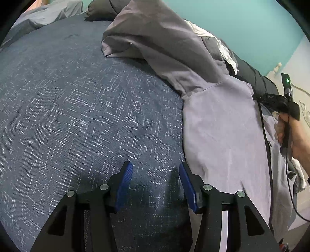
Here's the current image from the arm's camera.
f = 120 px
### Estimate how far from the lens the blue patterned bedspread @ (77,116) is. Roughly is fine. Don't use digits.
Ten centimetres

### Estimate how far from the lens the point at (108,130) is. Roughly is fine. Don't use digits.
Eleven centimetres

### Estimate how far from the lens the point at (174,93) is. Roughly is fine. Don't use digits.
Nineteen centimetres

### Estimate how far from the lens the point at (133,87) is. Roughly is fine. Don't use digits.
Sixteen centimetres

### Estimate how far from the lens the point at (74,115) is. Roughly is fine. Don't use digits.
Ten centimetres

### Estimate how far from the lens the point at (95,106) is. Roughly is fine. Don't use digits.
Twelve centimetres

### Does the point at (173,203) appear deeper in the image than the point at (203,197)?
Yes

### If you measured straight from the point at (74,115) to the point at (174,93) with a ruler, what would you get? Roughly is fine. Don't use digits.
Fifteen centimetres

